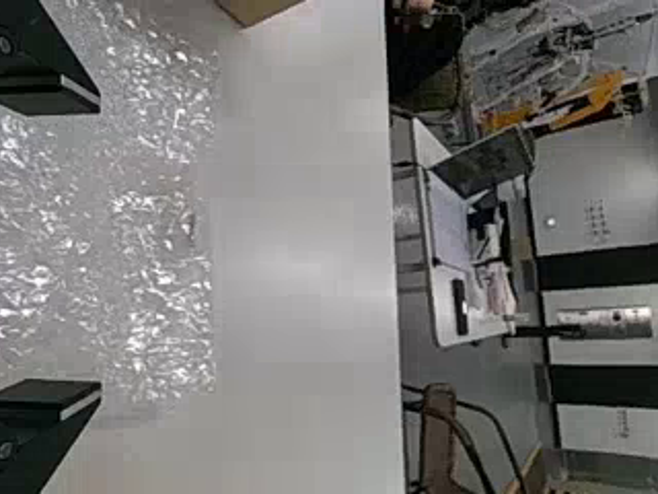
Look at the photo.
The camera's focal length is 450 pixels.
the spot at (591, 299) distance to camera ... 28.6 feet
the spot at (545, 472) distance to camera ... 26.0 feet
the spot at (496, 250) distance to camera ... 4.6 feet
the spot at (566, 79) distance to camera ... 15.3 feet
the spot at (566, 231) distance to camera ... 28.9 feet
the spot at (543, 233) distance to camera ... 29.5 feet
the spot at (517, 147) distance from lens ... 3.9 feet
